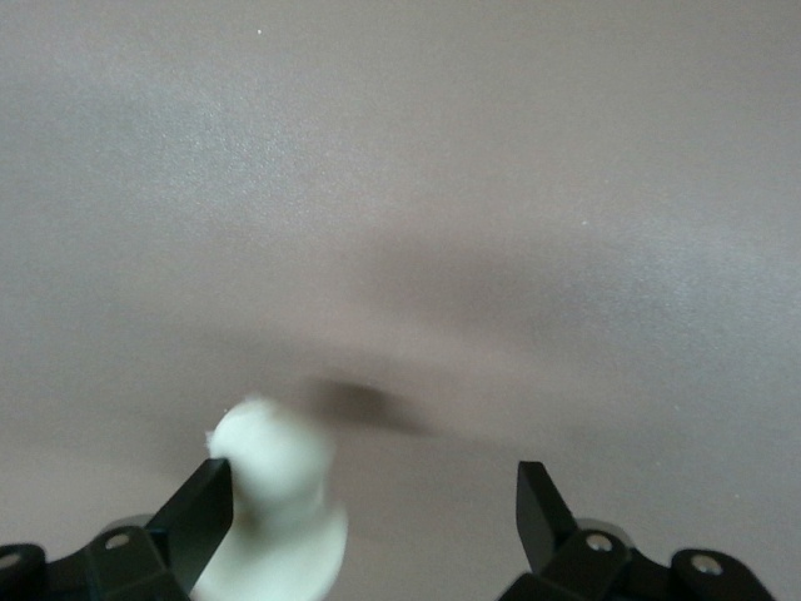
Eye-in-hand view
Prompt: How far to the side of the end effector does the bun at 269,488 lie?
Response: 1.2 inches left

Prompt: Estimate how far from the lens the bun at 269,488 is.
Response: 5.9 inches

